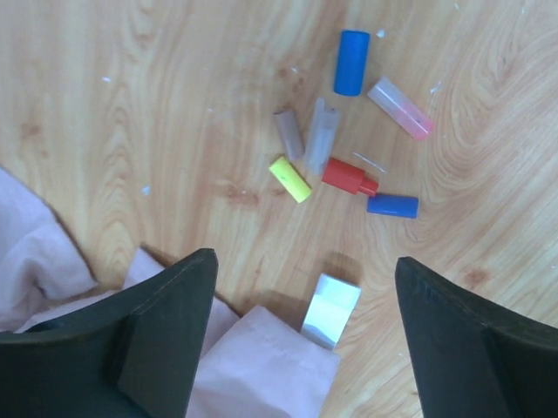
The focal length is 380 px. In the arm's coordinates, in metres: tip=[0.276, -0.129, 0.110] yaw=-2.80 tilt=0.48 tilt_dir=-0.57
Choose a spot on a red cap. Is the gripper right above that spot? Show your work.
Red cap: at (343, 176)
Spot straight below the gripper: (353, 174)
Error right in the image ~ -0.006 m
Error up in the image ~ -0.002 m
Image right, in the arm's axes = (cos(yaw), sin(yaw)) = (cos(-2.80), sin(-2.80)) = (-0.942, -0.335)
Image up, in the arm's axes = (-sin(yaw), cos(yaw)) = (0.335, -0.942)
Move = error right * image right + error up * image up = -0.006 * (-0.942, -0.335) + (-0.002) * (0.335, -0.942) = (0.005, 0.004) m
New position = tip + move = (0.276, -0.129) + (0.005, 0.004) = (0.281, -0.125) m
Length of the move = sqrt(0.005**2 + 0.004**2) = 0.006 m
Lined up (within 0.02 m)? 0.006 < 0.02, so yes
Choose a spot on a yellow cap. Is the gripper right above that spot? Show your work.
Yellow cap: at (287, 176)
Spot straight below the gripper: (353, 174)
Error right in the image ~ -0.042 m
Error up in the image ~ -0.006 m
Image right, in the arm's axes = (cos(yaw), sin(yaw)) = (cos(-2.80), sin(-2.80)) = (-0.942, -0.335)
Image up, in the arm's axes = (-sin(yaw), cos(yaw)) = (0.335, -0.942)
Move = error right * image right + error up * image up = -0.042 * (-0.942, -0.335) + (-0.006) * (0.335, -0.942) = (0.038, 0.020) m
New position = tip + move = (0.276, -0.129) + (0.038, 0.020) = (0.314, -0.109) m
Length of the move = sqrt(0.038**2 + 0.020**2) = 0.043 m
Lined up (within 0.02 m)? 0.043 >= 0.02, so no
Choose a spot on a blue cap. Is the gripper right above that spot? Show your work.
Blue cap: at (354, 38)
Spot straight below the gripper: (353, 174)
Error right in the image ~ -0.004 m
Error up in the image ~ 0.075 m
Image right, in the arm's axes = (cos(yaw), sin(yaw)) = (cos(-2.80), sin(-2.80)) = (-0.942, -0.335)
Image up, in the arm's axes = (-sin(yaw), cos(yaw)) = (0.335, -0.942)
Move = error right * image right + error up * image up = -0.004 * (-0.942, -0.335) + 0.075 * (0.335, -0.942) = (0.029, -0.069) m
New position = tip + move = (0.276, -0.129) + (0.029, -0.069) = (0.305, -0.198) m
Length of the move = sqrt(0.029**2 + (-0.069)**2) = 0.075 m
Lined up (within 0.02 m)? 0.075 >= 0.02, so no
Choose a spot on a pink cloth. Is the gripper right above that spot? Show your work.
Pink cloth: at (7, 266)
Spot straight below the gripper: (353, 174)
Error right in the image ~ -0.292 m
Error up in the image ~ -0.114 m
Image right, in the arm's axes = (cos(yaw), sin(yaw)) = (cos(-2.80), sin(-2.80)) = (-0.942, -0.335)
Image up, in the arm's axes = (-sin(yaw), cos(yaw)) = (0.335, -0.942)
Move = error right * image right + error up * image up = -0.292 * (-0.942, -0.335) + (-0.114) * (0.335, -0.942) = (0.237, 0.205) m
New position = tip + move = (0.276, -0.129) + (0.237, 0.205) = (0.513, 0.076) m
Length of the move = sqrt(0.237**2 + 0.205**2) = 0.313 m
Lined up (within 0.02 m)? 0.313 >= 0.02, so no
